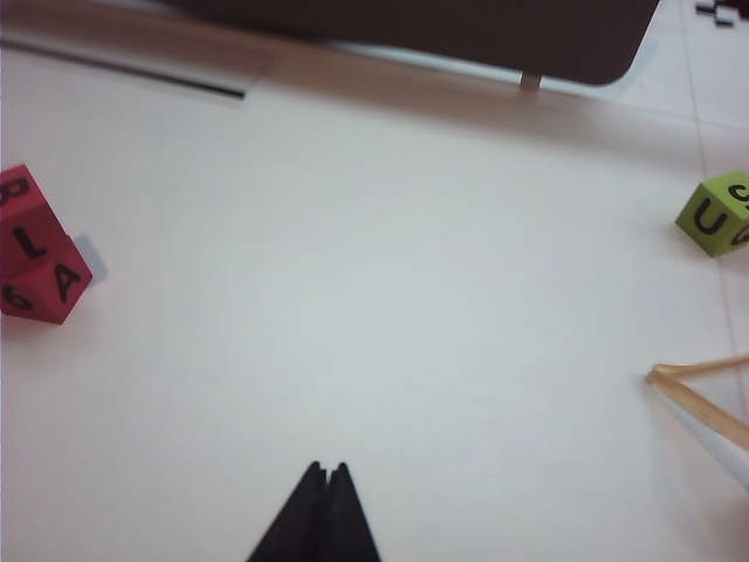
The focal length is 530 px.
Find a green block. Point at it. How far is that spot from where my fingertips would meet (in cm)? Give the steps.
Where the fingertips would meet: pixel (331, 486), depth ≈ 9.6 cm
Green block: pixel (715, 214), depth ≈ 48.4 cm
Ahead = object depth - fingertip depth = 48.4 - 9.6 = 38.8 cm
Right of the fingertips ≈ 31.1 cm
Down from the fingertips ≈ -9.5 cm
Total distance = sqrt(ahead^2 + right^2 + down^2) = sqrt(38.8^2 + 31.1^2 + (-9.5)^2) = 50.6 cm
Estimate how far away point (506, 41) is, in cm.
60.6
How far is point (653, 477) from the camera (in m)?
0.370
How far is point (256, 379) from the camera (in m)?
0.400
